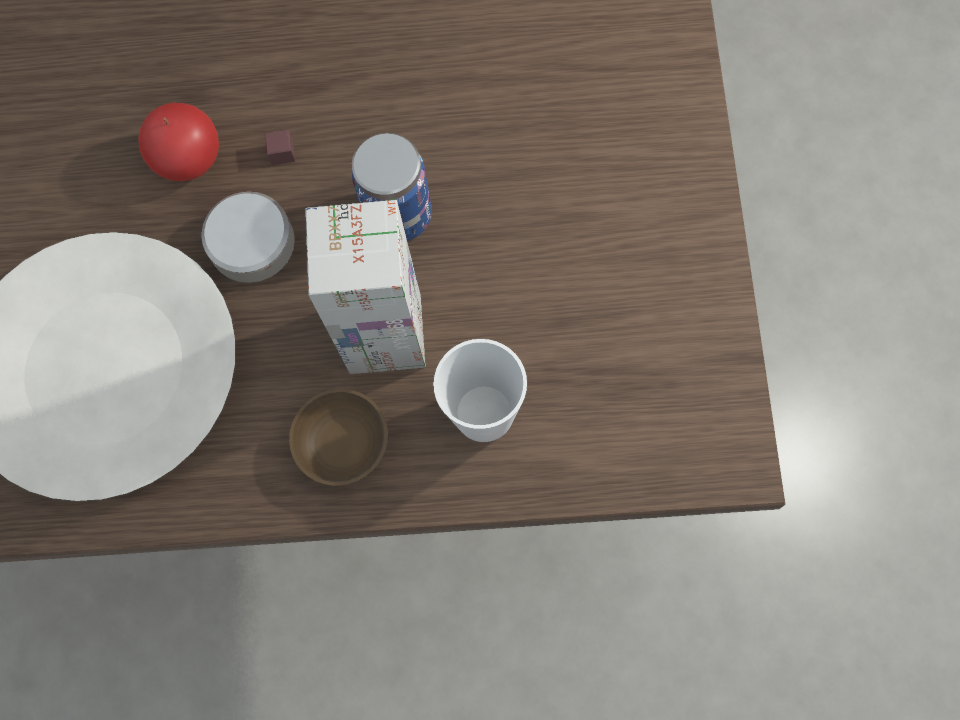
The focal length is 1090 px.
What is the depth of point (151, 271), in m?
1.062
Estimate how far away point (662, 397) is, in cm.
101.9
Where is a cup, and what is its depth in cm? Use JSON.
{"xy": [480, 388], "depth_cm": 102.4}
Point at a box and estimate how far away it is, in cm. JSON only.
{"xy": [365, 285], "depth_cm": 83.4}
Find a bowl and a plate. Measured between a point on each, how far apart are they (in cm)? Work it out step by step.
Bowl: at (338, 437), depth ≈ 101.4 cm
Plate: at (108, 365), depth ≈ 104.4 cm
Difference in the image plane ≈ 23.4 cm
Depth difference = 104.4 - 101.4 = 3.0 cm
Distance = √(difference in the image plane² + depth difference²) = √(23.4² + 3.0²) = 23.6 cm
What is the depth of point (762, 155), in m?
2.071
